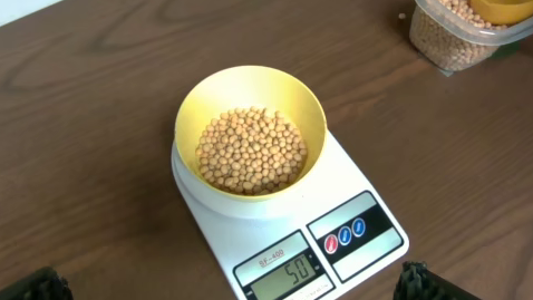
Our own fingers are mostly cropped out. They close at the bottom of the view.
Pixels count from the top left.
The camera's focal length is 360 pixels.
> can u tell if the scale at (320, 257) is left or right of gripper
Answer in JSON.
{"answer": "right"}
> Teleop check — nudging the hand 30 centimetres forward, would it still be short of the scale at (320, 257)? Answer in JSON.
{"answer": false}
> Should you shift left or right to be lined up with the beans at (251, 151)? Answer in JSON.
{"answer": "right"}
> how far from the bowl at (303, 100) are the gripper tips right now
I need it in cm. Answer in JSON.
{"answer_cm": 23.5}
